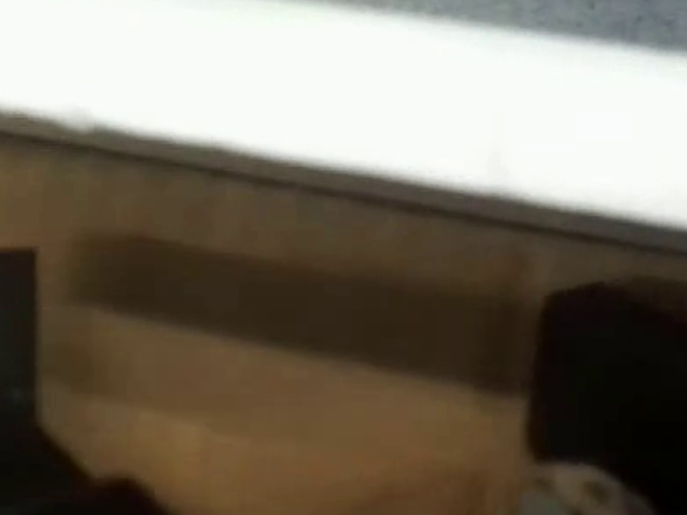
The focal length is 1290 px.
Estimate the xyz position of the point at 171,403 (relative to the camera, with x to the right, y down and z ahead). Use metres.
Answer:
(-0.023, 0.019, 0.168)

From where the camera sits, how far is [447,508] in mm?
166

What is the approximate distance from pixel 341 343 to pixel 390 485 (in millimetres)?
19

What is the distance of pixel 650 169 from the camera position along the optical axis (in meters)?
0.094

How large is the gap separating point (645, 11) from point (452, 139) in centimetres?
56.1

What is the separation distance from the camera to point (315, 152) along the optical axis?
0.096 meters

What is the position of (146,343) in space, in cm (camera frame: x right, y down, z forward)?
(-2.6, 1.1, 16.8)

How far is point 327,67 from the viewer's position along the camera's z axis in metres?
0.096

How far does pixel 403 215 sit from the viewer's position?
16.3 centimetres

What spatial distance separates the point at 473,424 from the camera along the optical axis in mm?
164

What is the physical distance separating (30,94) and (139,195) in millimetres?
68

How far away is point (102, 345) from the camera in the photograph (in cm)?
16.9

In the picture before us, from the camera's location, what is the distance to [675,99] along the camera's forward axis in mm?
93

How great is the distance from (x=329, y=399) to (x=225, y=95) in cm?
7.6

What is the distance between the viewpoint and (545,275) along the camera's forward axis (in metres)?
0.162

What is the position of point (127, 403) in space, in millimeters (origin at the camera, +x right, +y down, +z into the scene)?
(-28, 19, 169)
